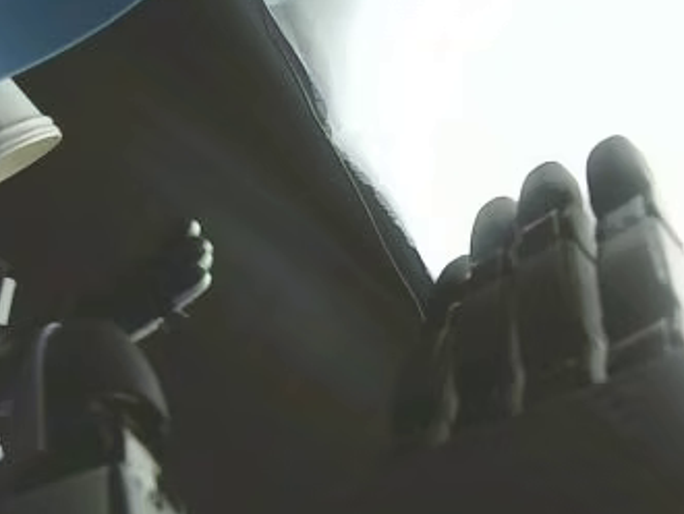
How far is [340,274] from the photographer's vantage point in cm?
76.7

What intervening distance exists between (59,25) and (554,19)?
10.93 inches

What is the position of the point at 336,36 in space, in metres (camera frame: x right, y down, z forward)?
(-0.003, -0.172, 0.523)

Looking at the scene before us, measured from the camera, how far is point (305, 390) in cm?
74.9

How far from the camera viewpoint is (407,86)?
516 millimetres

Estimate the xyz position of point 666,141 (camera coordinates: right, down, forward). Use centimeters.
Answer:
(20.8, -7.5, 40.2)

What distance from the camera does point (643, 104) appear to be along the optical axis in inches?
15.64

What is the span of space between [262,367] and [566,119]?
17.88 inches

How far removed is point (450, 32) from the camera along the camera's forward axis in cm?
45.3

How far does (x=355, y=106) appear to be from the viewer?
1.878ft

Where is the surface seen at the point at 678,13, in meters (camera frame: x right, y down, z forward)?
(0.188, -0.137, 0.351)

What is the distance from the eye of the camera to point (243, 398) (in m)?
0.750

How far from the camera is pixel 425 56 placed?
483mm

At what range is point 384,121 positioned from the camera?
22.19 inches
